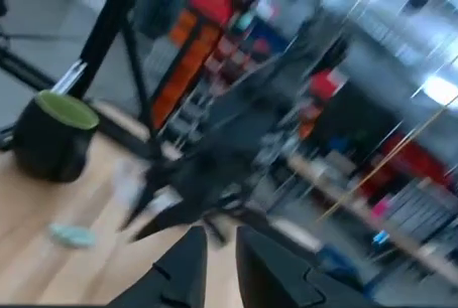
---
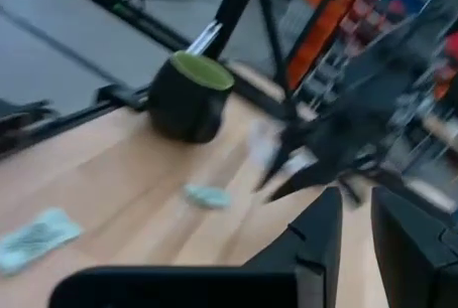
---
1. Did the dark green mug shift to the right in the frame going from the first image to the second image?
yes
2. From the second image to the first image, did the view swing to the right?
yes
